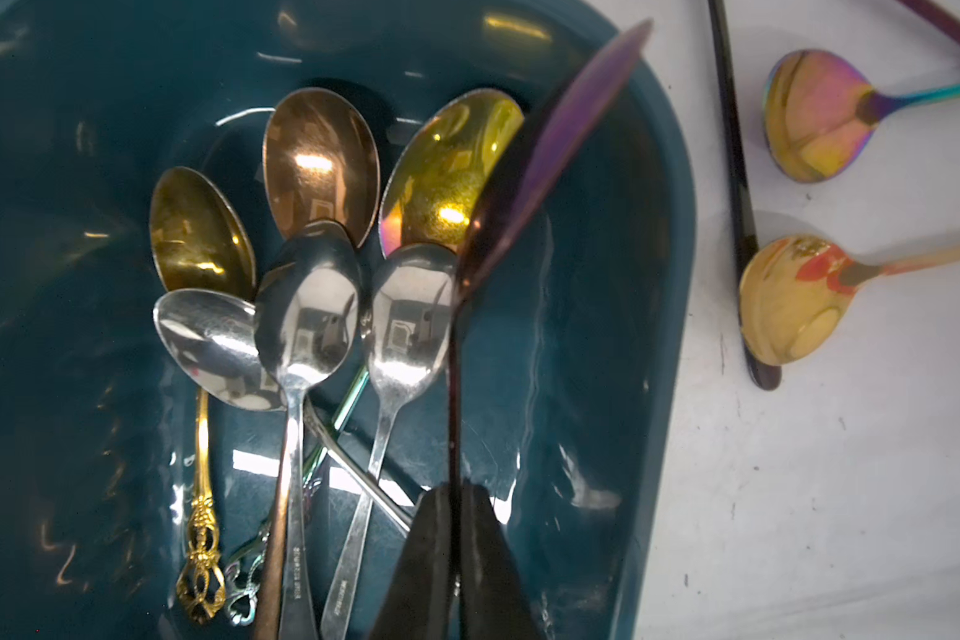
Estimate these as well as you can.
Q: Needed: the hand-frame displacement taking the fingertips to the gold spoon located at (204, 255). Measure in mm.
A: 80 mm left, 33 mm up and 58 mm forward.
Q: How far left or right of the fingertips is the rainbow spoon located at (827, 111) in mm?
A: Just about 111 mm right.
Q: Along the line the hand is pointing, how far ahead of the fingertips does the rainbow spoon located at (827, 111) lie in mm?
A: 69 mm in the pointing direction.
